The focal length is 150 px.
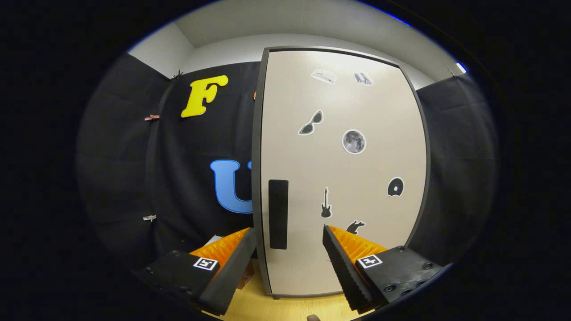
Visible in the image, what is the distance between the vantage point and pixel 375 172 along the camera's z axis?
0.22 meters

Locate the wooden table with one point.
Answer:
[285,307]

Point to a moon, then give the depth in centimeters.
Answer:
(354, 141), 22.2 centimeters

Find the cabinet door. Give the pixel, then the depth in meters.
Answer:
(343, 174), 0.224 meters

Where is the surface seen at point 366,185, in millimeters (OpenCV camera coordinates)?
(131, 37, 221)

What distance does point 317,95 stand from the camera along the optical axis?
226 mm

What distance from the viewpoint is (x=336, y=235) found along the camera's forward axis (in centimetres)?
11.9

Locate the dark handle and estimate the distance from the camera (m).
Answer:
(278, 214), 0.228 m

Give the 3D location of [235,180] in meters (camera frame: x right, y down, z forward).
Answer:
(-0.259, 0.077, 0.671)

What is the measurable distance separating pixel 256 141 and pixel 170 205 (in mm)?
849

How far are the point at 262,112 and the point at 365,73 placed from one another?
0.24m

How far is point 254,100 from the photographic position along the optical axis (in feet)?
2.20

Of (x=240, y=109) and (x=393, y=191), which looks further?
(x=240, y=109)

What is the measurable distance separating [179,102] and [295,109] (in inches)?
35.20

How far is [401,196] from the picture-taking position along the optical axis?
21.4cm

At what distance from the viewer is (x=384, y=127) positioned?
0.22m

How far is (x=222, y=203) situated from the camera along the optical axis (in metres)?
0.67

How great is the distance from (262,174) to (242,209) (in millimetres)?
537

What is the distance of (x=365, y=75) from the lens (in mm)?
218

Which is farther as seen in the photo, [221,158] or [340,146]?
[221,158]

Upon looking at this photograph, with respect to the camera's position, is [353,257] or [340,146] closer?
[353,257]
